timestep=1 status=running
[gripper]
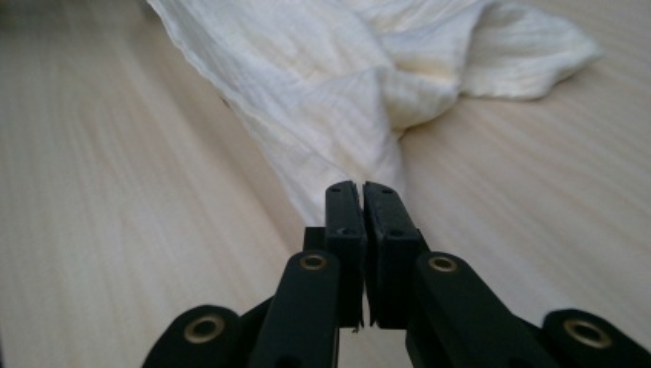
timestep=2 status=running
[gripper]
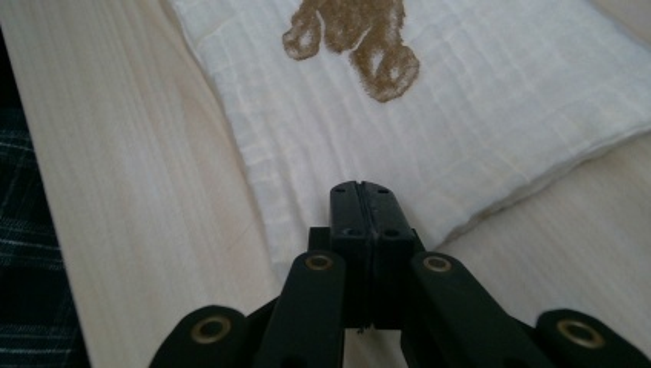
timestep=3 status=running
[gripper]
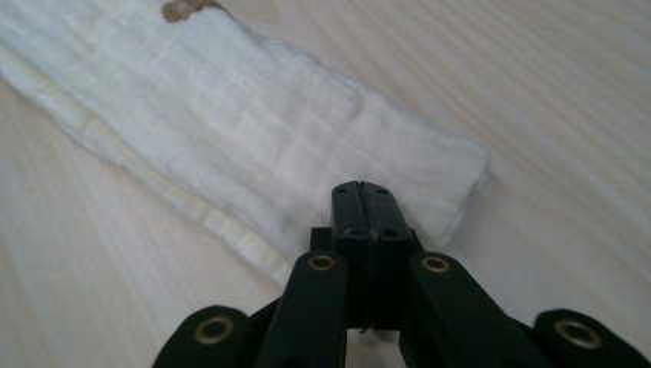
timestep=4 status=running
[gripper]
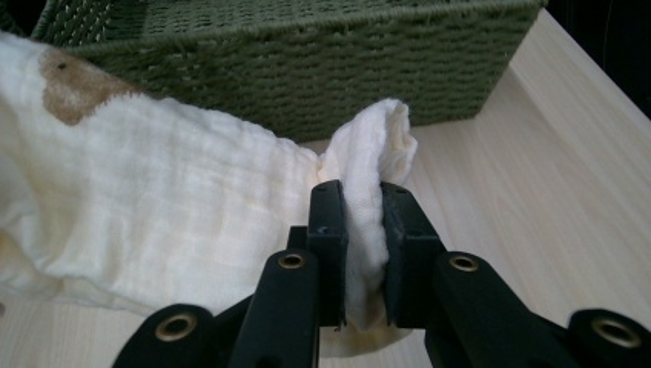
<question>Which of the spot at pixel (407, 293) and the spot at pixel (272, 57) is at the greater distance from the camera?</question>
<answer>The spot at pixel (272, 57).</answer>
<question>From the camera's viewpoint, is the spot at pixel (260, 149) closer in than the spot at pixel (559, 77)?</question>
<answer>Yes.</answer>
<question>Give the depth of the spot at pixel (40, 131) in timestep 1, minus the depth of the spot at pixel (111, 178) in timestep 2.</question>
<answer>8.2 cm.</answer>
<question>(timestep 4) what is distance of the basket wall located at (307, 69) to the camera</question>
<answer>About 23.6 cm.</answer>
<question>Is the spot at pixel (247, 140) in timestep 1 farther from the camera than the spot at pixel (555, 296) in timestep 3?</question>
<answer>Yes.</answer>
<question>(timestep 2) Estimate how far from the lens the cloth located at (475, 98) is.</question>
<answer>About 12.5 cm.</answer>
